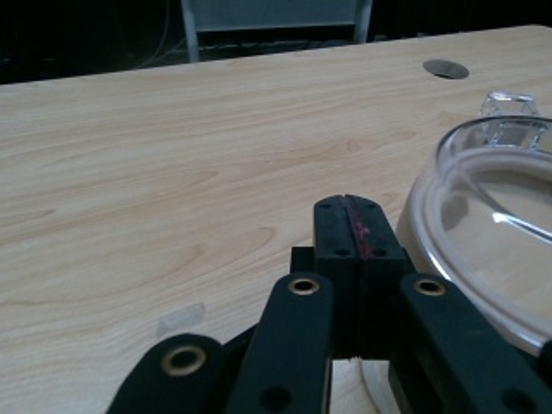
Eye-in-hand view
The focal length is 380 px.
What's the z-distance of the point at <144, 214> from the camera? Answer: Estimated at 23.0 cm.
Check if the point at <62, 326> is closer to camera than the point at <370, 254>. Answer: No
Give me the range from the camera to the point at <311, 302>. Answer: Close to 6.7 cm.
Which has more distance from the camera: the point at <394, 88> or the point at <166, 40>? Answer: That would be the point at <166, 40>.
The point at <123, 175> is how far from the camera? Answer: 25.5 cm or so.
